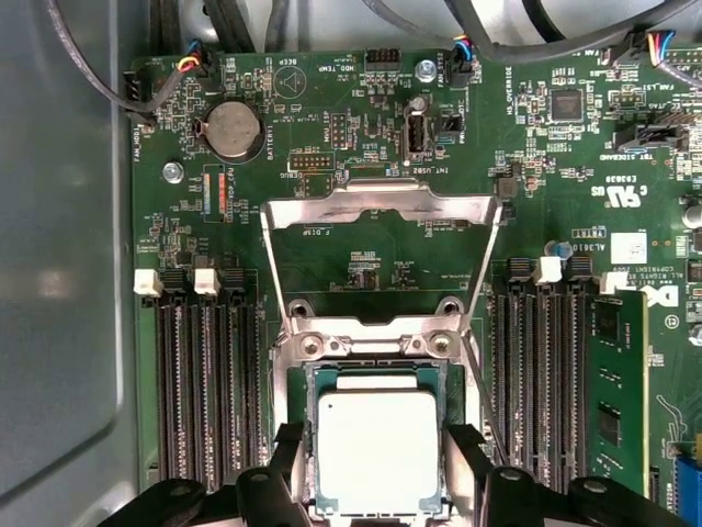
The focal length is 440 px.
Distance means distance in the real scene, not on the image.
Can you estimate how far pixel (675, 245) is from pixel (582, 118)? approx 0.058 m
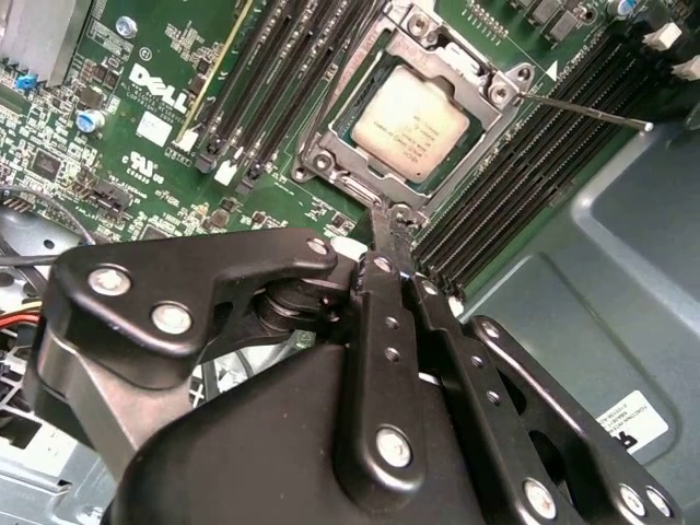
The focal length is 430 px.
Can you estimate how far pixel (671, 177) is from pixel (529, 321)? approx 0.085 m
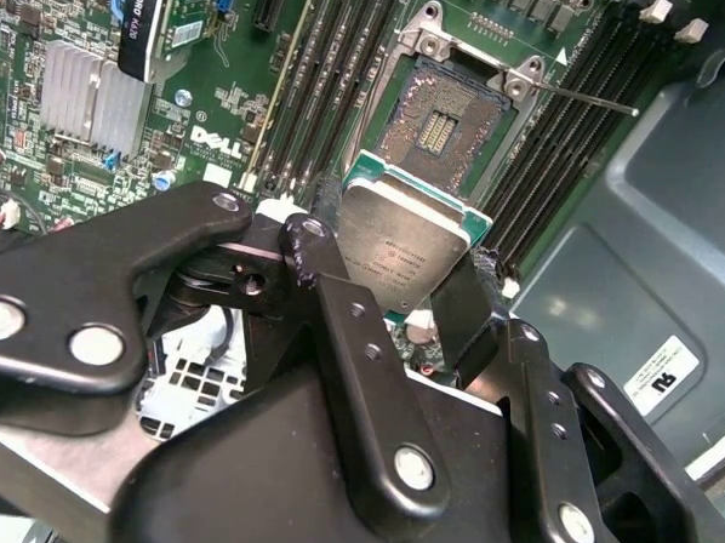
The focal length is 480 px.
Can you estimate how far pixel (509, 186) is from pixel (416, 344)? approx 0.119 m
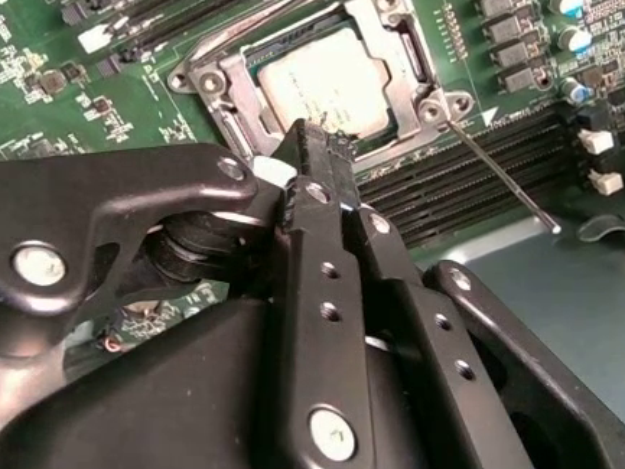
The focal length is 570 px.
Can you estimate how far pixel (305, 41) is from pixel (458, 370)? approx 0.147 m
